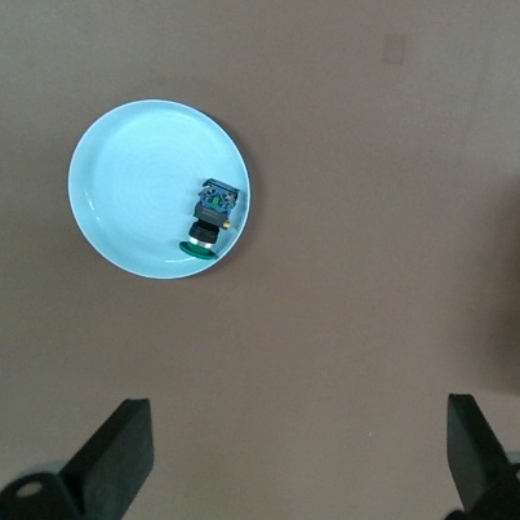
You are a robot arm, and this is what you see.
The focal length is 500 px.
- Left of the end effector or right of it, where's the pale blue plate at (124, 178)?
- Left.
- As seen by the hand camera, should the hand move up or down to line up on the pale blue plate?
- Up.
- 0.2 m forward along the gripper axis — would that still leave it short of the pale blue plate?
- Yes.
